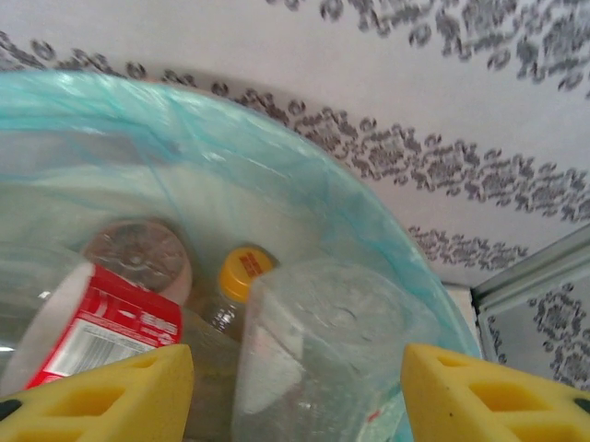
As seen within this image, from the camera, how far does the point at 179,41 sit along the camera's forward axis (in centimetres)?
23.6

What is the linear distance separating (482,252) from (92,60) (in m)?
0.465

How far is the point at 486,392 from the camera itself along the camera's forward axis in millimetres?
71

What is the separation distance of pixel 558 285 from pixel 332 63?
16.42 inches

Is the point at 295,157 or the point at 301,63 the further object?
the point at 301,63

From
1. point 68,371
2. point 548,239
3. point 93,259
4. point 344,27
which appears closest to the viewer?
point 68,371

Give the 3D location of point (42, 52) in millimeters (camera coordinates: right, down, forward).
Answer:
(-172, -117, 244)

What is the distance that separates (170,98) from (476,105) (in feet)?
0.741

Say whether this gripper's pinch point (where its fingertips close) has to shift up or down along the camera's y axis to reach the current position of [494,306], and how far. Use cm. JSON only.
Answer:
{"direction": "down", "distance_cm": 8.5}

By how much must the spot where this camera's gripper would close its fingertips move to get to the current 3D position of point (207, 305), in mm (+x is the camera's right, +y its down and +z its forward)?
(-53, 13, 124)

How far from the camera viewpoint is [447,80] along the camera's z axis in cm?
25.6

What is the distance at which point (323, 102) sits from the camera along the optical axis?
275 millimetres

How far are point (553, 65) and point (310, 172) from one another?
203mm

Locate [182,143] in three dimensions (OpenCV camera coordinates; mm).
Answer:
(-56, -40, 178)

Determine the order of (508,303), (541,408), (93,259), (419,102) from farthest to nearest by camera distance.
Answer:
(508,303), (419,102), (93,259), (541,408)

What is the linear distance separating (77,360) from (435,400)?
0.406 feet

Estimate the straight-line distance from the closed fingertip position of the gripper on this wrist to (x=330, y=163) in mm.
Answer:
96

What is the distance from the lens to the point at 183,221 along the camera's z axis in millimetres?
214

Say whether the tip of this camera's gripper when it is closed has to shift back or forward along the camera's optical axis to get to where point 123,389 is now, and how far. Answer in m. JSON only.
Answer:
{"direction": "back", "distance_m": 0.024}

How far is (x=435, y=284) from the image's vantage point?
0.480 feet

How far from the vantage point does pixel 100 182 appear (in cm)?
18.8

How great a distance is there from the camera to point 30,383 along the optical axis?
12.3 centimetres

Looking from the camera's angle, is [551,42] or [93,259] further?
[551,42]

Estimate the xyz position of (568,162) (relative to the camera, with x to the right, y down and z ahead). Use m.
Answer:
(0.245, -0.056, 0.322)

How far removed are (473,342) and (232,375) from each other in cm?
12.1

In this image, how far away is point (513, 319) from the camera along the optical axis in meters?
0.514
